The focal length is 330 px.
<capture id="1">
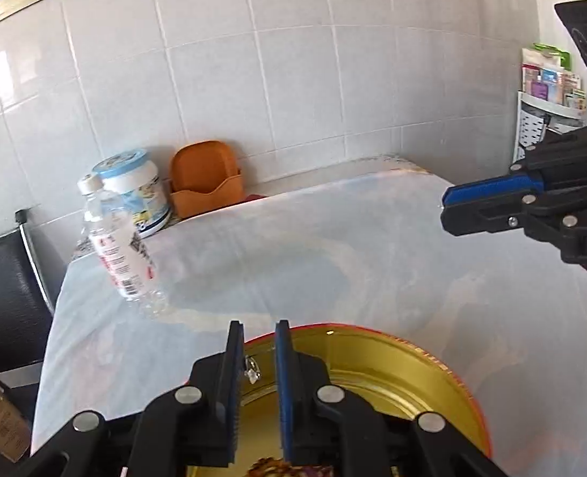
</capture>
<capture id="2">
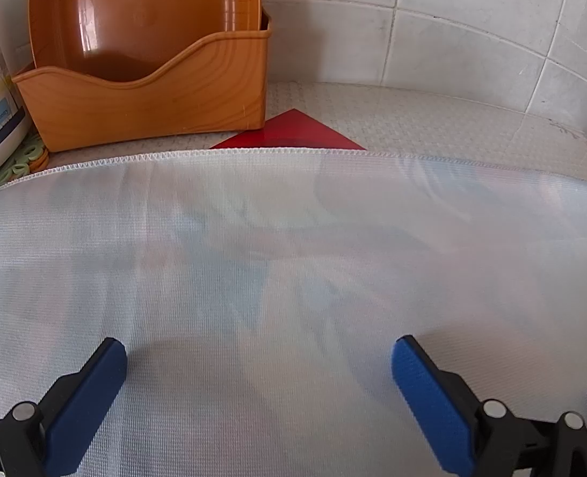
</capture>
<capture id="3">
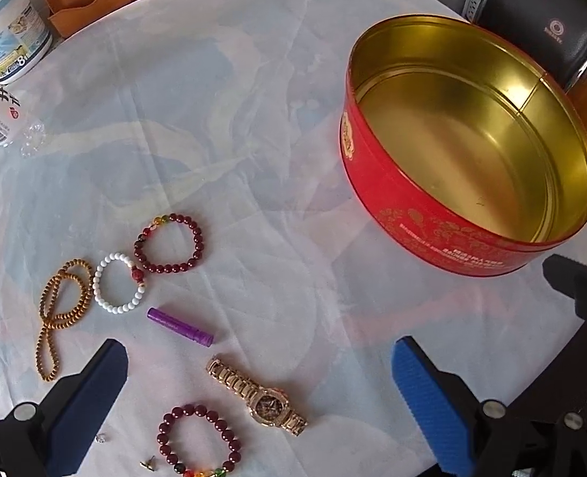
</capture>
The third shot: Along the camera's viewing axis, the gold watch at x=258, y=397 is 22.9 centimeters out.
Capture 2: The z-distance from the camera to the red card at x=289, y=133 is 19.8 centimeters.
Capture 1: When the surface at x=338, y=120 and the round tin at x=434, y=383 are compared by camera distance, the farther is the surface at x=338, y=120.
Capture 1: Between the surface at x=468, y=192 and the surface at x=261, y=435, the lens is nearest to the surface at x=468, y=192.
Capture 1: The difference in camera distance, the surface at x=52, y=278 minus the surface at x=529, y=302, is 30.3 centimeters.
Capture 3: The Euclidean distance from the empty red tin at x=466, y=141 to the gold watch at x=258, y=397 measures 32.8 centimeters.
